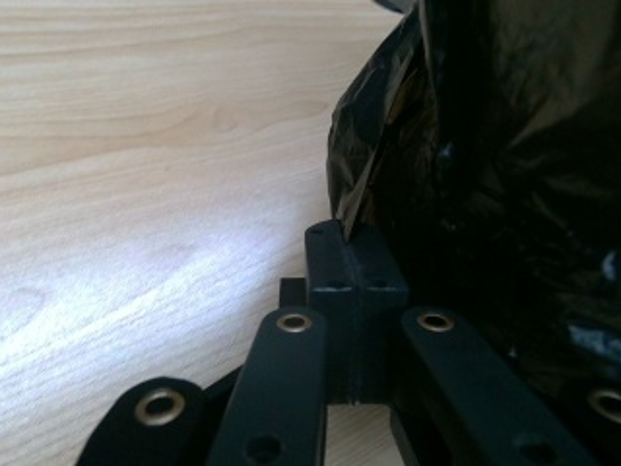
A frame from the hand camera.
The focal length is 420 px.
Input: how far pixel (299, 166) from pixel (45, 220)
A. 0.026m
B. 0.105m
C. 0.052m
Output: B.
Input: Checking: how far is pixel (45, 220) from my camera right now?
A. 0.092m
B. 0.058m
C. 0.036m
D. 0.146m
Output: D.
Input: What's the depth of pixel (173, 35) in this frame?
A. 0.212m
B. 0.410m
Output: A.
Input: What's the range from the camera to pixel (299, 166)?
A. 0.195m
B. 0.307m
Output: A.
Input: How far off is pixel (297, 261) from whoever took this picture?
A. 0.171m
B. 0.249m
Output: A.
